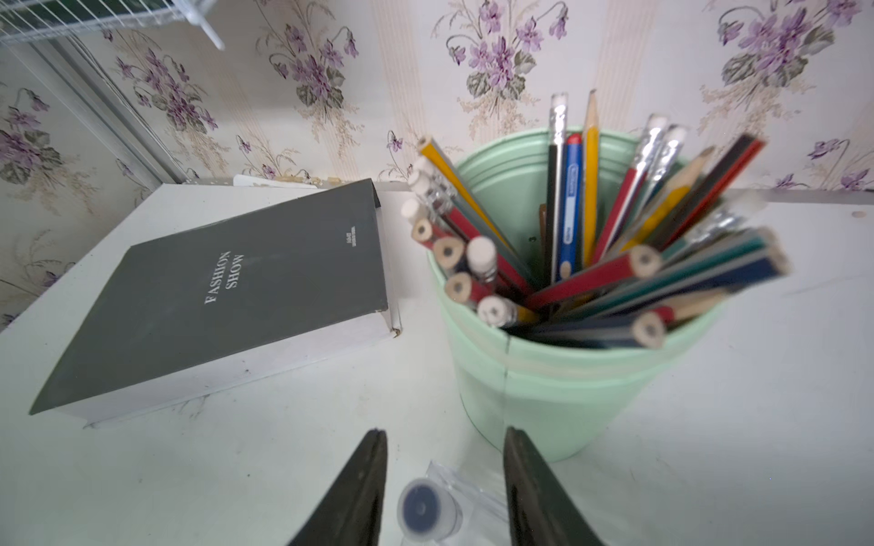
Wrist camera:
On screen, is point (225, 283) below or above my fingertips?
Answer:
In the picture, point (225, 283) is above the fingertips.
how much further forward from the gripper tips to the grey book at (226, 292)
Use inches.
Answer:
I'd say 6.4 inches.
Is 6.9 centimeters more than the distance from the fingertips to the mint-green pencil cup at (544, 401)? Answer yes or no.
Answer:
yes
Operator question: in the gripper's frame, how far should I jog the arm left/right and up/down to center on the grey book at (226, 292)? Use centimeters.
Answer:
It's 18.6 centimeters left and 4.5 centimeters down.
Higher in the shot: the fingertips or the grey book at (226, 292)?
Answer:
In the shot, the grey book at (226, 292) appears higher than the fingertips.
